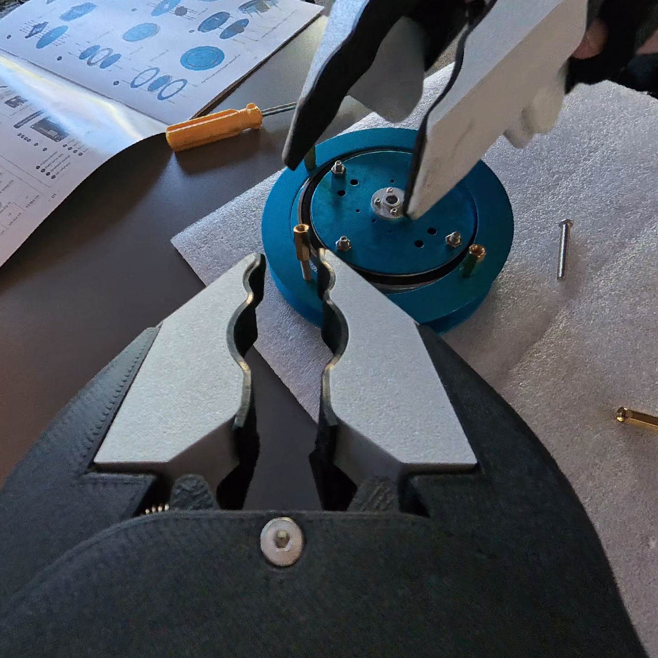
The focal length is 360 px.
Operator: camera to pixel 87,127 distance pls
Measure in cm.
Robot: About 23.3 centimetres.
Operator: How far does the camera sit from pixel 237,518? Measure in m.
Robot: About 0.055 metres.
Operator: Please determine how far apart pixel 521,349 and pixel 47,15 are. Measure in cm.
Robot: About 51.9 centimetres.
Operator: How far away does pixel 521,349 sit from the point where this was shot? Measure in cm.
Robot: About 17.7 centimetres.
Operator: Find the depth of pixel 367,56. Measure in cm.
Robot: About 13.0 centimetres.
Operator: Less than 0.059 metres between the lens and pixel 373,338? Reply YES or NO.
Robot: NO.
